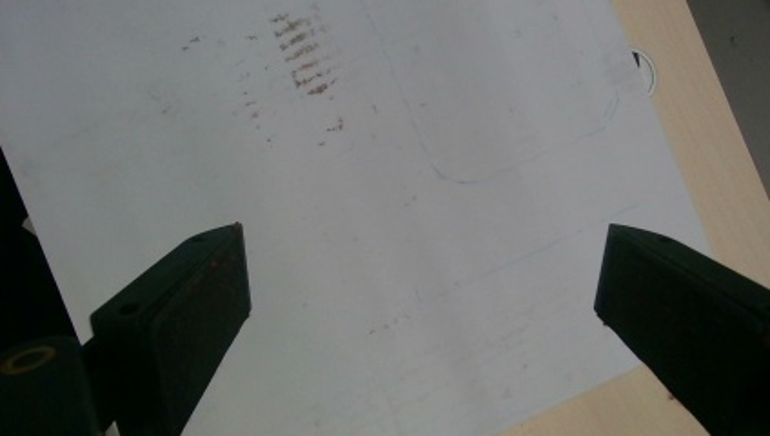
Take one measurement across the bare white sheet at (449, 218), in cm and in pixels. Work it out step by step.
True span ≈ 54.7 cm
Edges: (33, 218), (696, 218)
Span in the image = 696 - 33 = 663 px
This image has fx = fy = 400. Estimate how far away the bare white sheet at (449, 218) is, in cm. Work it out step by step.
Distance from the camera = focal length × true span / span in the image = 400 × 54.7 / 663 = 33.0 cm
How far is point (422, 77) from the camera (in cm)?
32.7
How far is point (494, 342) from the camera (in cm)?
32.5
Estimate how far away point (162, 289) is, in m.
0.065
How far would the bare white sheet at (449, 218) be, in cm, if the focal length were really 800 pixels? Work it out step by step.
Distance from the camera = focal length × true span / span in the image = 800 × 54.7 / 663 = 66.0 cm
